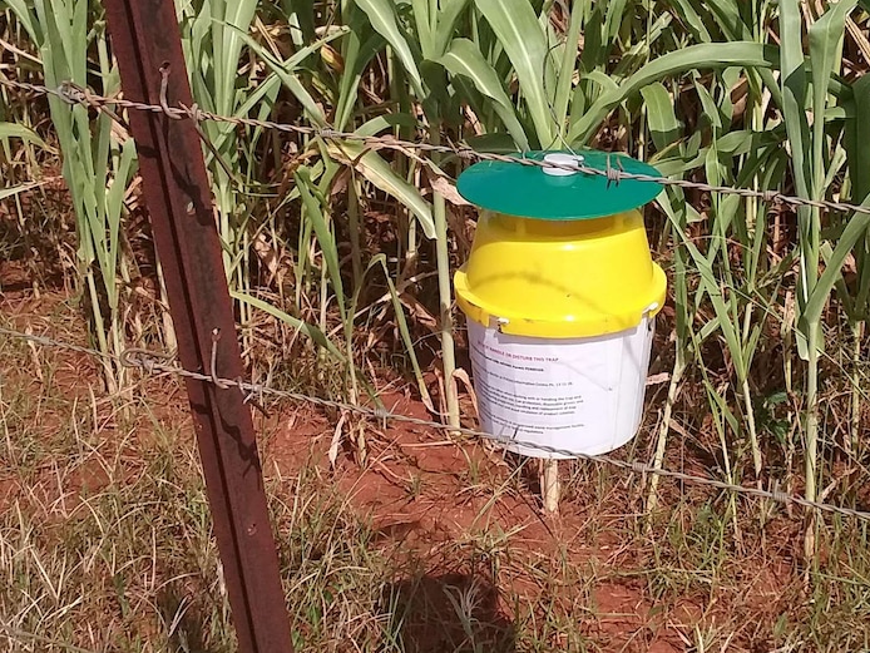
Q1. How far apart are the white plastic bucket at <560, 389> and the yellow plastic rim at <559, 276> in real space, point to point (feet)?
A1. About 0.3 ft

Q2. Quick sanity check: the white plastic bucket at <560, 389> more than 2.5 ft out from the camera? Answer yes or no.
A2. Yes

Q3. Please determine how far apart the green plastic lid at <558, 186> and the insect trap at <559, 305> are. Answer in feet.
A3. About 0.3 ft

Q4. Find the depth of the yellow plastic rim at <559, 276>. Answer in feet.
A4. About 4.4 ft

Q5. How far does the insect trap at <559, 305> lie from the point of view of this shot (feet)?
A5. About 4.5 ft

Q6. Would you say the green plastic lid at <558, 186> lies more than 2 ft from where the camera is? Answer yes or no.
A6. Yes

